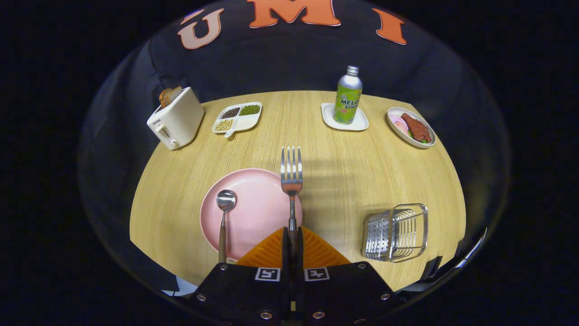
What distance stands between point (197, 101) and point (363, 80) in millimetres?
724

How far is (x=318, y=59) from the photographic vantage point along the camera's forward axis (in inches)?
17.68

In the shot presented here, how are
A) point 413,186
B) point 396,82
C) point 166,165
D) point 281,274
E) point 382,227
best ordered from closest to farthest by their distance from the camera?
point 281,274
point 382,227
point 413,186
point 166,165
point 396,82

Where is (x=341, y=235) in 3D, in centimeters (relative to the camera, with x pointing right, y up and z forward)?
(9.0, -14.1, 24.1)

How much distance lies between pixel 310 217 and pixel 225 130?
36.9 cm

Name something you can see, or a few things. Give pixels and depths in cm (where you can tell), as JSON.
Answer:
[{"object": "pink plate", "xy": [258, 199], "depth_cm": 29.1}, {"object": "wire cutlery holder", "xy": [396, 232]}, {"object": "round wooden table", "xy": [353, 181], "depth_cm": 30.3}, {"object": "metal fork", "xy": [291, 174]}, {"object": "green soda bottle", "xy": [348, 96], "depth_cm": 30.6}, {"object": "white toaster", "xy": [176, 119], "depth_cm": 30.9}]

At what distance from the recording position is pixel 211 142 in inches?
16.07

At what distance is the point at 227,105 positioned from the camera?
0.542 meters

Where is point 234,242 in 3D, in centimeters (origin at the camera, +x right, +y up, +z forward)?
(-11.3, -16.4, 24.1)

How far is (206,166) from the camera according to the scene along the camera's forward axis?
1.166 ft

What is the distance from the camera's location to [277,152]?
0.363m

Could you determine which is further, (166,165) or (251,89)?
(251,89)

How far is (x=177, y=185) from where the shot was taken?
1.065 feet

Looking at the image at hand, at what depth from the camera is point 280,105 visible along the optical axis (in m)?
0.494

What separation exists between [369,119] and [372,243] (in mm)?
423

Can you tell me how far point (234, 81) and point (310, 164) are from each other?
2.106ft

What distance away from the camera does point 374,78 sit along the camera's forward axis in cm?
48.4

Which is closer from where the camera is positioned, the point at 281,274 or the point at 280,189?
the point at 281,274
